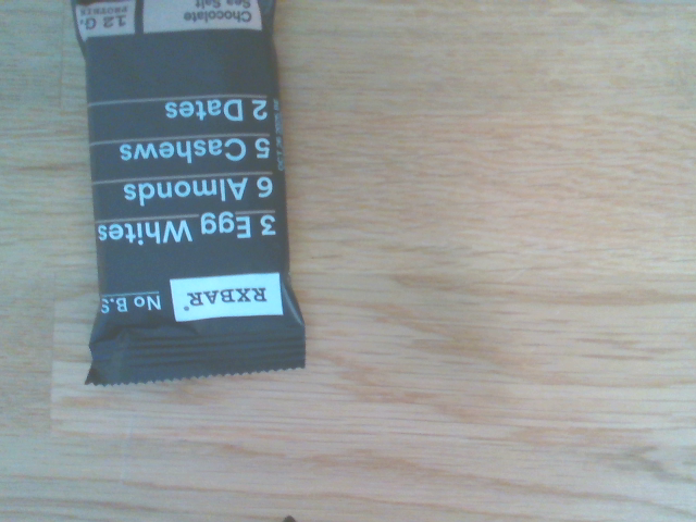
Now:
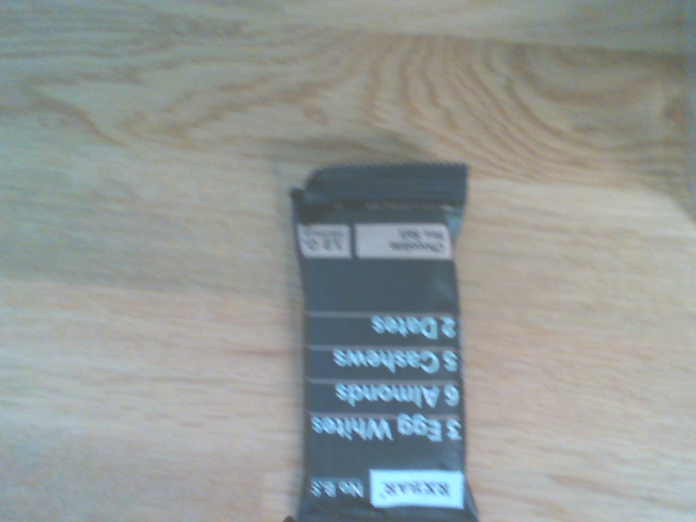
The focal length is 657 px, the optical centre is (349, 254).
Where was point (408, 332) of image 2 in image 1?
[206, 114]
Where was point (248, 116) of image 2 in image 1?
out of view
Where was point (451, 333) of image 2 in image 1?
[261, 114]
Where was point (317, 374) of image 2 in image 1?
[101, 176]
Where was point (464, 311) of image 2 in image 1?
[292, 102]
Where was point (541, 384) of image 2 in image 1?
[383, 179]
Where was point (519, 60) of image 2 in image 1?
out of view
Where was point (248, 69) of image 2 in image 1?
out of view
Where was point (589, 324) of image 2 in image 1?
[437, 105]
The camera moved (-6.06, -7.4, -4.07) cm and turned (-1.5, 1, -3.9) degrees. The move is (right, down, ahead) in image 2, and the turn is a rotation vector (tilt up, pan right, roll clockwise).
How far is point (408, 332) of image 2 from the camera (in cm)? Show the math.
Match in image 1: (206, 114)
Lens distortion: small
Corrected for the turn = (206, 114) rotated by (1.5, -1, 3.9) degrees = (204, 85)
Shift in y = 85 - 332 = -247 px
Pixels from centre = 85 - 254 = -169 px
Depth = (focal length * move down - pixels from centre * move ahead) / shift = (657 * (-7.4) - (-169) * (-4.07)) / (-247) = (-4861.8 - 687.83) / (-247) = -5549.63 / (-247) = 22.5 cm
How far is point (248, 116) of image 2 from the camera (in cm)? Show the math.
Match in image 1: out of view, so can't triangulate
Depth ~ 24.8 cm
